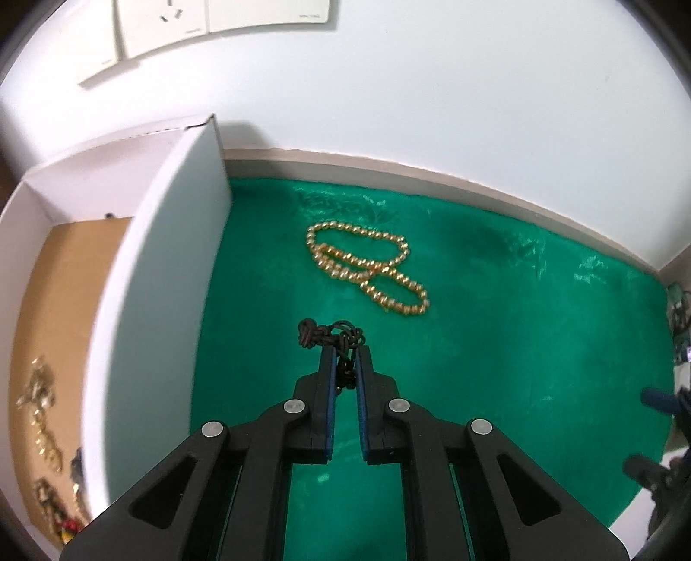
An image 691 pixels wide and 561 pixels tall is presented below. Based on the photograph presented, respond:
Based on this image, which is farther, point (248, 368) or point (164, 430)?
point (248, 368)

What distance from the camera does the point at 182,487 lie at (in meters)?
0.047

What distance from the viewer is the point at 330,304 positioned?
0.672 ft

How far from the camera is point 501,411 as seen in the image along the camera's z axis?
0.183 m

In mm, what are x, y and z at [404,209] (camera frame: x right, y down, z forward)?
(59, -70, 236)

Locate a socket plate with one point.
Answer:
(224, 17)

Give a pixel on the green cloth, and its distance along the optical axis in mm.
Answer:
(497, 345), 210 mm

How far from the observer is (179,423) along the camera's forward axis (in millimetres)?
131

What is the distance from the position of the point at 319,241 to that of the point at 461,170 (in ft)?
0.496

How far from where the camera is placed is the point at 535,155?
18.4cm

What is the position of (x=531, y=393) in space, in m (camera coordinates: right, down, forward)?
(0.183, 0.104, 0.193)

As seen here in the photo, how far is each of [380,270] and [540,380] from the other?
20.0cm

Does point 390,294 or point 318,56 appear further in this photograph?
point 390,294

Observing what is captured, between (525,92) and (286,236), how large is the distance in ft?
0.802

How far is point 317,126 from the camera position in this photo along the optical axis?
190 mm

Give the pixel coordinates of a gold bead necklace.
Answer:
(366, 267)

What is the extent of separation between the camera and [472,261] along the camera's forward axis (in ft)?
0.795

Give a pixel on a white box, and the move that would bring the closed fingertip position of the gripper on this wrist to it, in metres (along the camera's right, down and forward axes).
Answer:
(164, 276), offset (-0.097, -0.040, -0.007)

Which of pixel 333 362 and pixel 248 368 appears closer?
pixel 333 362

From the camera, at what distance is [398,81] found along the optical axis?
15.0 centimetres

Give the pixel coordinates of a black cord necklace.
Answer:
[330, 336]

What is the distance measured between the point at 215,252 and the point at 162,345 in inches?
4.08
